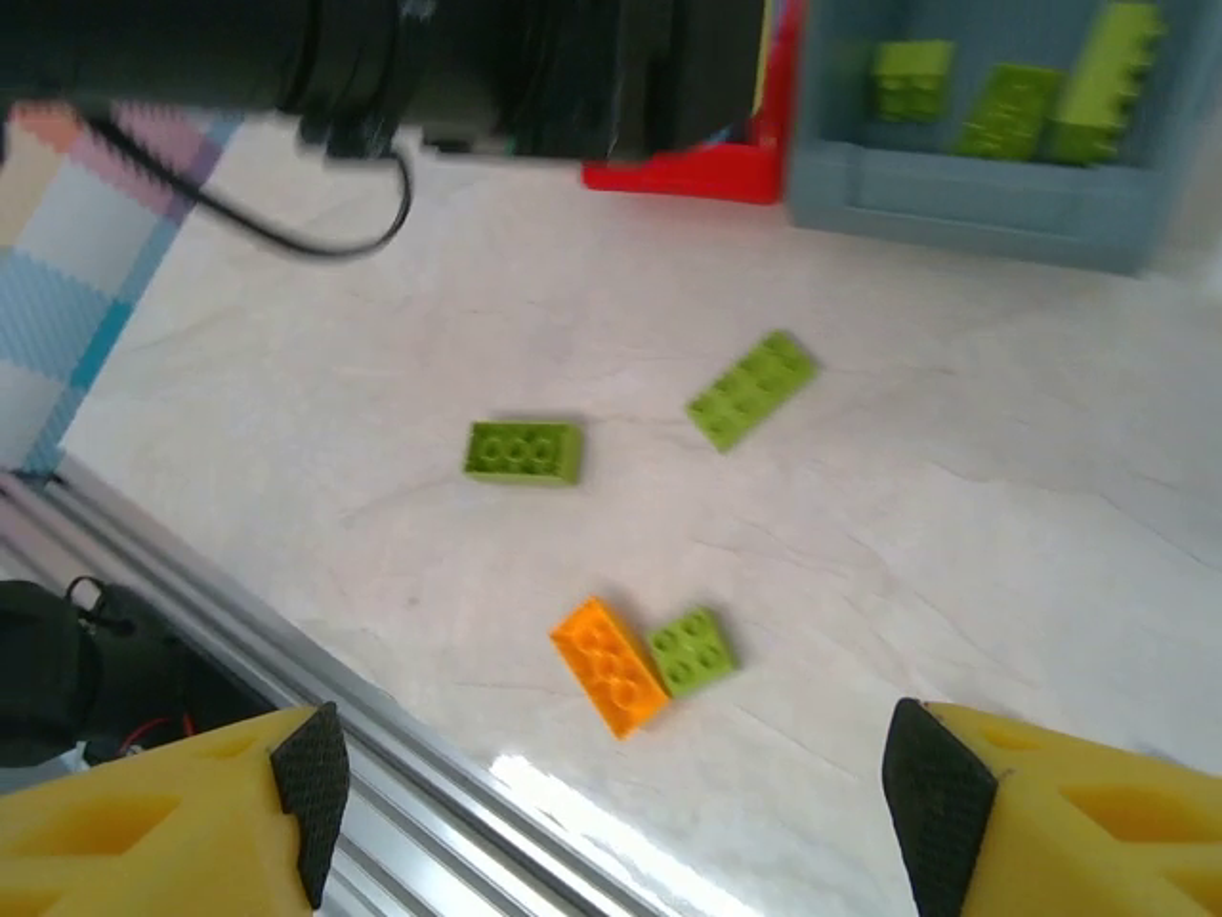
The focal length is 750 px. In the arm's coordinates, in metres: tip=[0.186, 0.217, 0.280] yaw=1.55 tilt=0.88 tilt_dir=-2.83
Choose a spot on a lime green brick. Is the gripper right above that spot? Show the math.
Lime green brick: at (1003, 128)
Spot straight below the gripper: (841, 736)
Error right in the image ~ 0.110 m
Error up in the image ~ 0.269 m
Image right, in the arm's axes = (cos(yaw), sin(yaw)) = (cos(1.55), sin(1.55)) = (0.021, 1.000)
Image up, in the arm's axes = (-sin(yaw), cos(yaw)) = (-1.000, 0.021)
Move = error right * image right + error up * image up = 0.110 * (0.021, 1.000) + 0.269 * (-1.000, 0.021) = (-0.267, 0.116) m
Goal = tip + move = (0.186, 0.217) + (-0.267, 0.116) = (-0.081, 0.333) m
Length of the move = sqrt((-0.267)**2 + 0.116**2) = 0.291 m
Lined up (within 0.02 m)? 0.291 >= 0.02, so no
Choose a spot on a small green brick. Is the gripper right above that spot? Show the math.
Small green brick: at (690, 650)
Spot straight below the gripper: (841, 736)
Error right in the image ~ -0.061 m
Error up in the image ~ 0.039 m
Image right, in the arm's axes = (cos(yaw), sin(yaw)) = (cos(1.55), sin(1.55)) = (0.021, 1.000)
Image up, in the arm's axes = (-sin(yaw), cos(yaw)) = (-1.000, 0.021)
Move = error right * image right + error up * image up = -0.061 * (0.021, 1.000) + 0.039 * (-1.000, 0.021) = (-0.040, -0.060) m
Goal = tip + move = (0.186, 0.217) + (-0.040, -0.060) = (0.146, 0.157) m
Length of the move = sqrt((-0.040)**2 + (-0.060)**2) = 0.072 m
Lined up (within 0.02 m)? 0.072 >= 0.02, so no
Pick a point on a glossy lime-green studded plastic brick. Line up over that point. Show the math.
Glossy lime-green studded plastic brick: at (778, 367)
Spot straight below the gripper: (841, 736)
Error right in the image ~ -0.009 m
Error up in the image ~ 0.176 m
Image right, in the arm's axes = (cos(yaw), sin(yaw)) = (cos(1.55), sin(1.55)) = (0.021, 1.000)
Image up, in the arm's axes = (-sin(yaw), cos(yaw)) = (-1.000, 0.021)
Move = error right * image right + error up * image up = -0.009 * (0.021, 1.000) + 0.176 * (-1.000, 0.021) = (-0.176, -0.005) m
Goal = tip + move = (0.186, 0.217) + (-0.176, -0.005) = (0.010, 0.212) m
Length of the move = sqrt((-0.176)**2 + (-0.005)**2) = 0.176 m
Lined up before moving (within 0.02 m)? 0.176 >= 0.02, so no
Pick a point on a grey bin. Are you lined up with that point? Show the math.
Grey bin: at (867, 176)
Spot straight below the gripper: (841, 736)
Error right in the image ~ 0.046 m
Error up in the image ~ 0.237 m
Image right, in the arm's axes = (cos(yaw), sin(yaw)) = (cos(1.55), sin(1.55)) = (0.021, 1.000)
Image up, in the arm's axes = (-sin(yaw), cos(yaw)) = (-1.000, 0.021)
Move = error right * image right + error up * image up = 0.046 * (0.021, 1.000) + 0.237 * (-1.000, 0.021) = (-0.236, 0.051) m
Goal = tip + move = (0.186, 0.217) + (-0.236, 0.051) = (-0.050, 0.268) m
Length of the move = sqrt((-0.236)**2 + 0.051**2) = 0.241 m
Lined up (within 0.02 m)? 0.241 >= 0.02, so no
